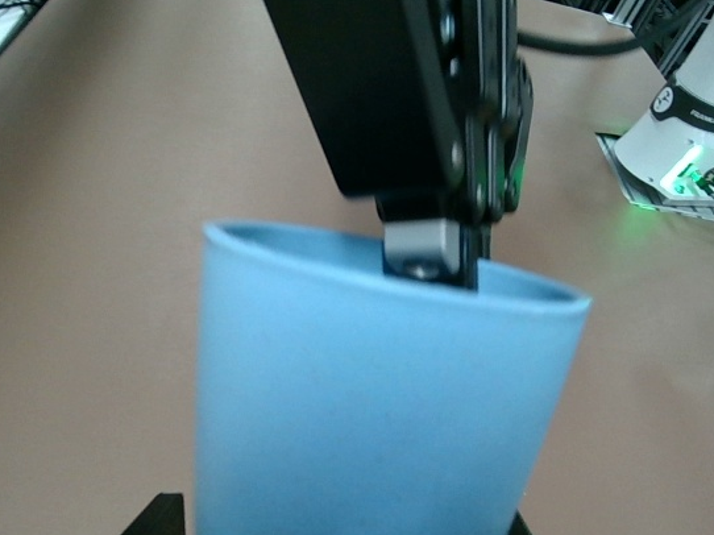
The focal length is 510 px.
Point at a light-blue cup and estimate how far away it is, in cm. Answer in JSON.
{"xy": [374, 409], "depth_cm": 10.2}
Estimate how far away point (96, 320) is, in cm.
48.5
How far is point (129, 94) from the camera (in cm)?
70.6
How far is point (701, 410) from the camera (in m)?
0.581
